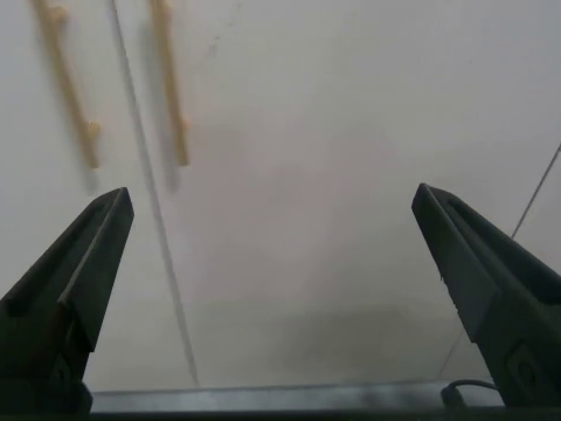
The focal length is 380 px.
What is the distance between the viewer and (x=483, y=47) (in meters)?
0.32

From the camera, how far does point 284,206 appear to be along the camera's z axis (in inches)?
15.50

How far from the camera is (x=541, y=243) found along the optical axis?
48.2 centimetres

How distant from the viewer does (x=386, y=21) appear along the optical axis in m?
0.29

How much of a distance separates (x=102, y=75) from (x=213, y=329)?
36.0cm

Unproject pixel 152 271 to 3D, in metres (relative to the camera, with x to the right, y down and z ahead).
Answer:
(-0.150, 0.071, 0.431)

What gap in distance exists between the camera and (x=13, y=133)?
0.30 m

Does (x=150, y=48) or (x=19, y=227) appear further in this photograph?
(x=19, y=227)

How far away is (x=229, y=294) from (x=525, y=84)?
372mm

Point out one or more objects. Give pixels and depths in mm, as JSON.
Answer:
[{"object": "cabinet doors", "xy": [261, 174], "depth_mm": 366}]

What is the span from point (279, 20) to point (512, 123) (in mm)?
238

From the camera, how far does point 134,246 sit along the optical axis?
0.40 meters

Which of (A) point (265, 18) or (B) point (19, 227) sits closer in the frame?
(A) point (265, 18)

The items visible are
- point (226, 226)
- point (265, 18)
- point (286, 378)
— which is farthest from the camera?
point (286, 378)

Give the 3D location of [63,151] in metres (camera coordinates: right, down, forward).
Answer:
(-0.193, -0.053, 0.320)

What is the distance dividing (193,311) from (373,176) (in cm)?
28.4

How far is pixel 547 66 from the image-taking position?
0.34 meters

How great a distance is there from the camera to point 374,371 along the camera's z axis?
641 millimetres
